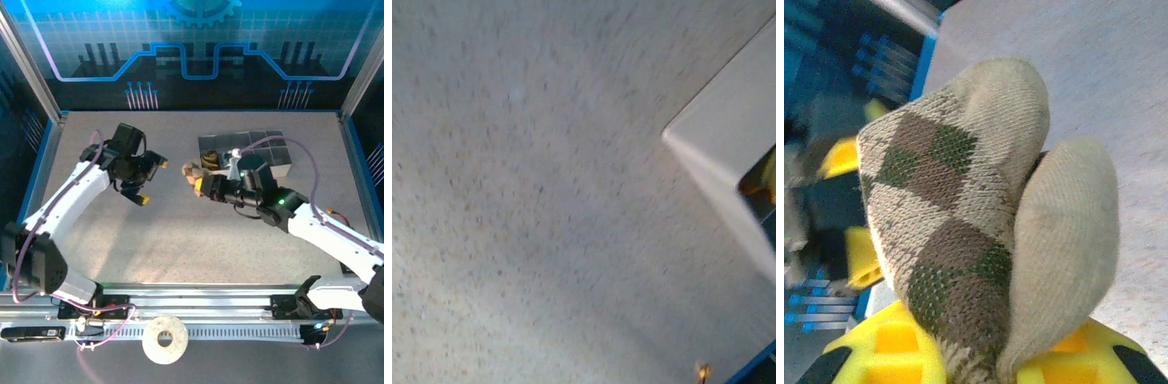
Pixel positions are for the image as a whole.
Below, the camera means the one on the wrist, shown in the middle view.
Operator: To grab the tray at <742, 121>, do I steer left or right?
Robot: Right.
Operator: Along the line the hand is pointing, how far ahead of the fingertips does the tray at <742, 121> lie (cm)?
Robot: 19.4 cm.
